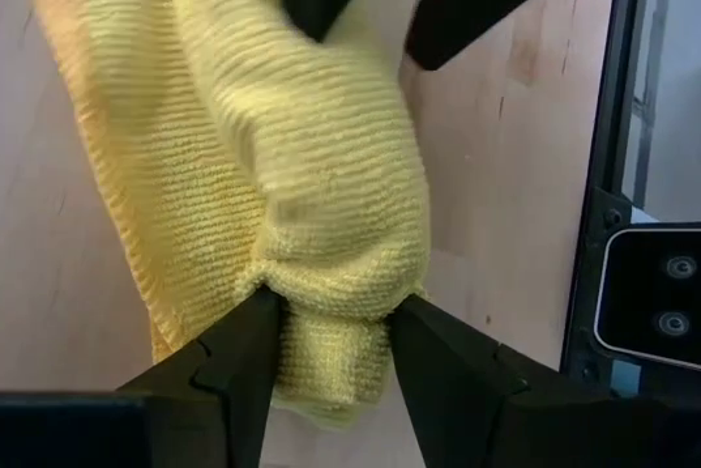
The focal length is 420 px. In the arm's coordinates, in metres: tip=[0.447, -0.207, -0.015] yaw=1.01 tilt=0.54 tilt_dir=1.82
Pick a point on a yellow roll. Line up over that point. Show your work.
Yellow roll: pixel (330, 340)
Spot straight below the gripper: (340, 310)
Error right in the picture ≈ -0.010 m
Error up in the picture ≈ -0.005 m
Picture right, in the arm's axes = (cos(yaw), sin(yaw)) = (cos(1.01), sin(1.01)) = (0.532, 0.847)
Picture up, in the arm's axes = (-sin(yaw), cos(yaw)) = (-0.847, 0.532)
Move = error right × picture right + error up × picture up = -0.010 × (0.532, 0.847) + (-0.005) × (-0.847, 0.532) = (-0.001, -0.011) m
Target = tip + move = (0.447, -0.207) + (-0.001, -0.011) = (0.446, -0.218) m
Length of the move = √((-0.001)² + (-0.011)²) = 0.011 m
Lined up before moving (within 0.02 m)? 0.011 < 0.02, so yes
